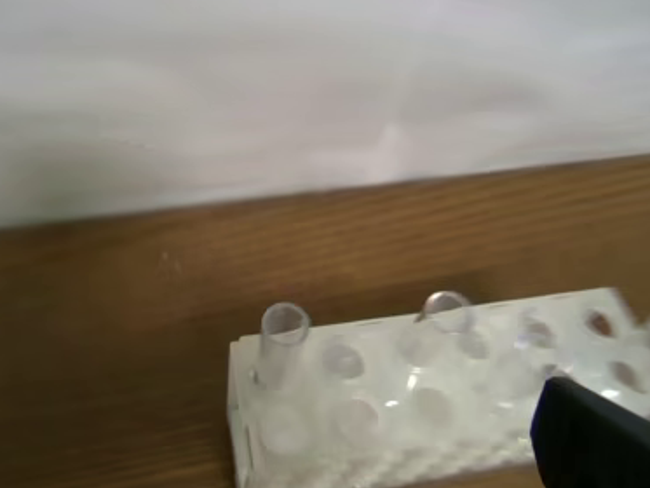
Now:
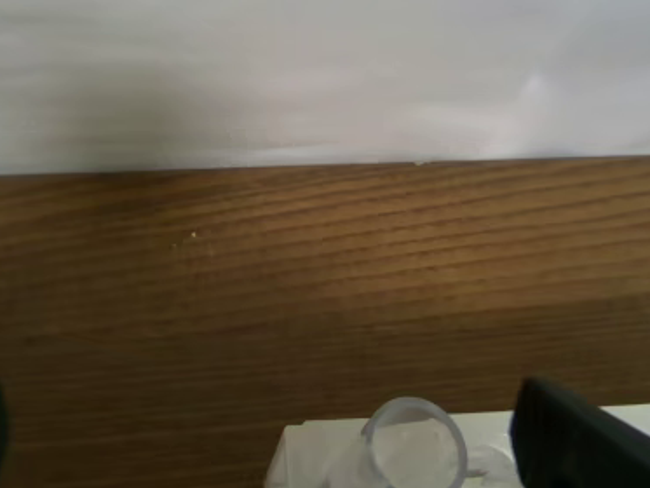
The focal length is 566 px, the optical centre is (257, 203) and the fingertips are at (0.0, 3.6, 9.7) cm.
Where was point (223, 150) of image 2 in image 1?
[180, 194]
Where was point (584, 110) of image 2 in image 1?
[428, 145]
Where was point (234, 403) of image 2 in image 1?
[203, 365]
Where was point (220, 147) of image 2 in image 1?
[177, 191]
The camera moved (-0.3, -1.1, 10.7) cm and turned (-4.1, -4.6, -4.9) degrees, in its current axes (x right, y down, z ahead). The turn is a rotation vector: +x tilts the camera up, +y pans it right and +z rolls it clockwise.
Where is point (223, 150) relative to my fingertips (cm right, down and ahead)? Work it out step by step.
In image 1: (180, 194)
Lens distortion: small
Without the rotation = (180, 194) rotated by (4.1, 4.6, 4.9) degrees = (228, 149)
Shift in x = 228 - 223 = 5 px, too small to triangulate
Depth by eye ≈ 27.8 cm
Right of the camera = (x - centre x) · depth / focal length = (223 - 257) · 27.8 / 566 = -1.7 cm
Down from the camera = (y - centre y) · depth / focal length = (150 - 203) · 27.8 / 566 = -2.6 cm
From the fingertips = (right, down, depth) - fingertips = (-1.7, -2.6, 27.8) - (0.0, 3.6, 9.7) = (-1.7, -6.2, 18.1) cm
Between the fingers? no
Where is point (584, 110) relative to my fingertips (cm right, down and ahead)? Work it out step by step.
In image 1: (428, 145)
Lens distortion: small
Without the rotation = (428, 145) rotated by (4.1, 4.6, 4.9) degrees = (487, 119)
Shift in x = 487 - 584 = -97 px
Pixels from centre = 487 - 257 = 230 px
Depth = (focal length · move right - pixels from centre · move ahead) / shift = (566 · (-0.3) - 230 · 10.7) / (-97) = (-169.8 - 2461) / (-97) = -2630.8 / (-97) = 27.1 cm
Right of the camera ≈ 15.8 cm
Down from the camera ≈ -4.5 cm
From the fingertips = (right, down, depth) - fingertips = (15.8, -4.5, 27.1) - (0.0, 3.6, 9.7) = (15.8, -8.1, 17.4) cm
Between the fingers? no
